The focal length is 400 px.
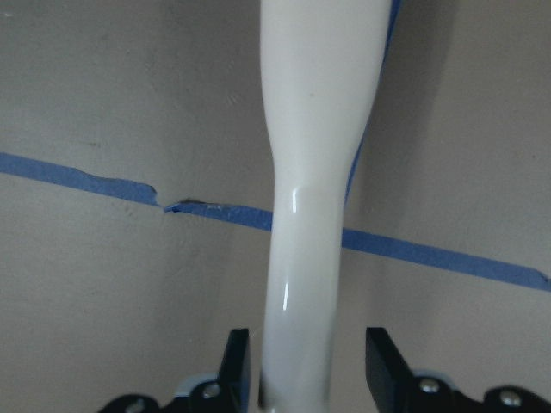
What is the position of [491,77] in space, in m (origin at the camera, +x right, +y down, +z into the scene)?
(0.088, -0.054, 0.164)

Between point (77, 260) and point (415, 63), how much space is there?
0.608 feet

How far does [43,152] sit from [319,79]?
141 millimetres

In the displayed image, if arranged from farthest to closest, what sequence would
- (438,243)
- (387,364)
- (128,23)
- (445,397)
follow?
(438,243) → (128,23) → (387,364) → (445,397)

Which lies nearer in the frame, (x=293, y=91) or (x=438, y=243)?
(x=293, y=91)

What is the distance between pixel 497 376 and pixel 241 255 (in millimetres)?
149

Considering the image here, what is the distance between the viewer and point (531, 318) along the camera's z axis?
198 mm

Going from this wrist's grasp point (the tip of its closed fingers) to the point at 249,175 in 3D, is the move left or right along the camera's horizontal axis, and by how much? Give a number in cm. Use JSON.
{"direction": "left", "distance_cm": 2.5}

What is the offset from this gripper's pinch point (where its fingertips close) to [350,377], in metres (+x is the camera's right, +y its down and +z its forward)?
(0.028, 0.034, 0.055)

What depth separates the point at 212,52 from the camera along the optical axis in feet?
0.553

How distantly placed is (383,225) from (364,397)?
3.99 inches

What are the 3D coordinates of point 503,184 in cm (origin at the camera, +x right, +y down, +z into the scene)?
(10.1, -1.0, 17.8)

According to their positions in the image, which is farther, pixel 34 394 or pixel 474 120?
pixel 34 394

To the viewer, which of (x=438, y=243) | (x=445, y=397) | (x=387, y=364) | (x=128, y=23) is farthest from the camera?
(x=438, y=243)

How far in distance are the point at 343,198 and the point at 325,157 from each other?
16 millimetres

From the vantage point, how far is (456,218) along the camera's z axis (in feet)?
0.604

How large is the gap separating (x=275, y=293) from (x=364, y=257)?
7.7cm

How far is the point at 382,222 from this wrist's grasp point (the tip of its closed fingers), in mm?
69

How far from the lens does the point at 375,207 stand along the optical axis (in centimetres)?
18.5

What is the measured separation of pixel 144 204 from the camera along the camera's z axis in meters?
0.192

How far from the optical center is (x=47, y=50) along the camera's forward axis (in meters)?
0.173

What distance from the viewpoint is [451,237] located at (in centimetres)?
18.7

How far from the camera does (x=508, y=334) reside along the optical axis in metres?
0.201

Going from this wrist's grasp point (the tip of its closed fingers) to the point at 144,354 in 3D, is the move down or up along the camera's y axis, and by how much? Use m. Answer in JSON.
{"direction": "down", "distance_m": 0.023}

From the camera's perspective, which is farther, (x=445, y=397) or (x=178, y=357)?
(x=178, y=357)

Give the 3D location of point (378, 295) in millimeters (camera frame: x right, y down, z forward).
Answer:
(51, 44, 199)

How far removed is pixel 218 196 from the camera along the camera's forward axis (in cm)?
18.8
